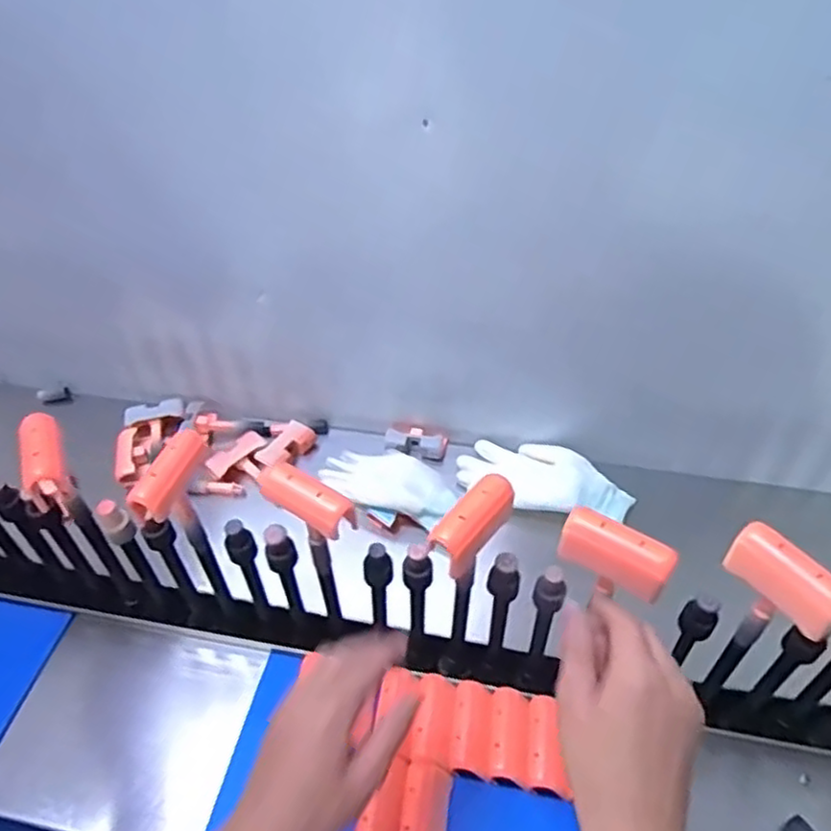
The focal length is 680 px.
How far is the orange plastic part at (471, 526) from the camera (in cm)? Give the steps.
Opposite edges: (508, 481), (446, 554)
Actual span ≈ 7.1 cm
Span in the image = sqrt((508 - 446)^2 + (554 - 481)^2) = 96 px
Distance from the camera = focal length * actual span / span in the image = 680 * 7.1 / 96 = 50.3 cm
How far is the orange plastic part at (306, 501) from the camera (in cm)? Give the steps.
Opposite edges: (264, 468), (355, 527)
Actual span ≈ 8.2 cm
Span in the image = sqrt((355 - 264)^2 + (527 - 468)^2) = 108 px
Distance from the camera = focal length * actual span / span in the image = 680 * 8.2 / 108 = 51.6 cm
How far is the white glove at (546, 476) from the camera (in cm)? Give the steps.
Opposite edges: (456, 476), (634, 499)
Actual span ≈ 21.4 cm
Span in the image = sqrt((634 - 456)^2 + (499 - 476)^2) = 179 px
Distance from the camera = focal length * actual span / span in the image = 680 * 21.4 / 179 = 81.3 cm
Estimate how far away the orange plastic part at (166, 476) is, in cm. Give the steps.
Opposite edges: (197, 432), (137, 522)
Actual span ≈ 8.5 cm
Span in the image = sqrt((197 - 137)^2 + (522 - 432)^2) = 108 px
Distance from the camera = focal length * actual span / span in the image = 680 * 8.5 / 108 = 53.5 cm
